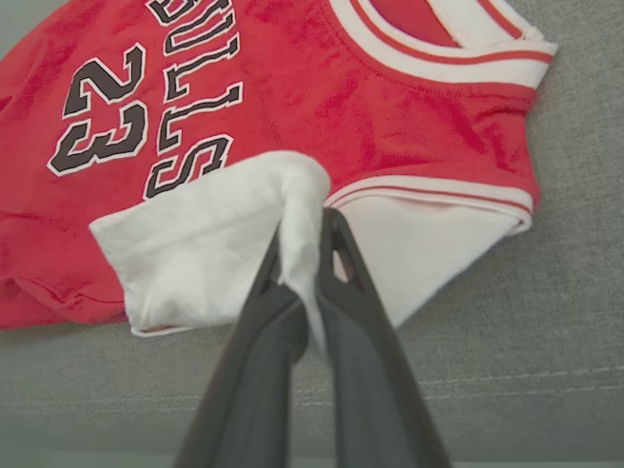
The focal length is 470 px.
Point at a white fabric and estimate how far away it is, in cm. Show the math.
Pixel: (184, 244)
Opposite edges: (204, 326), (211, 172)
Size in the image = √((211 − 204)² + (326 − 172)²) = 154 px
Real size ≈ 5.3 cm
Distance from the camera = focal length × real size ÷ size in the image = 470 × 5.3 ÷ 154 = 16.2 cm
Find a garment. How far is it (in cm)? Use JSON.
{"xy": [302, 30], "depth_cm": 24.2}
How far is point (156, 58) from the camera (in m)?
0.305
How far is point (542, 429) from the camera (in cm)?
16.1
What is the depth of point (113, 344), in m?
0.276
